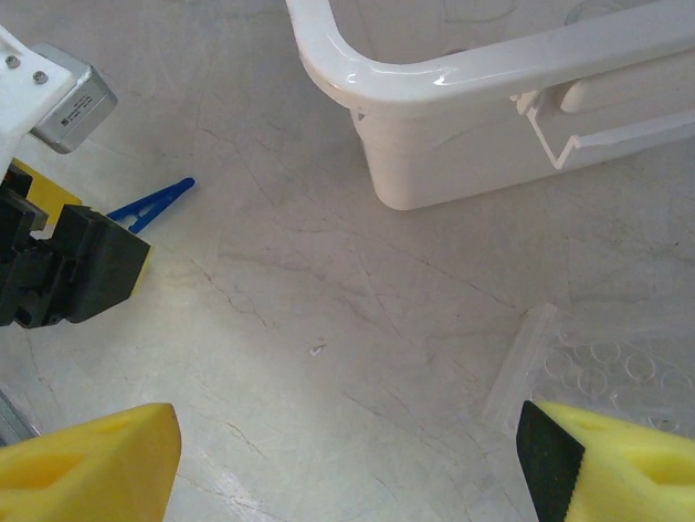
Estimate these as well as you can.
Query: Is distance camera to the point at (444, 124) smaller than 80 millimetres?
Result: nope
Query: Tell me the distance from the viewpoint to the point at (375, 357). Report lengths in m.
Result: 0.276 metres
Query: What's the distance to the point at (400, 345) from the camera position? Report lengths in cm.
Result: 27.6 centimetres
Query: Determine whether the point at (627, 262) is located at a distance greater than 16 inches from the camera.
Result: nope
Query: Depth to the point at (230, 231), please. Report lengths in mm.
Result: 304 millimetres
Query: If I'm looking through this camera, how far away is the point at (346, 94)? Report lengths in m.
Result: 0.128 metres
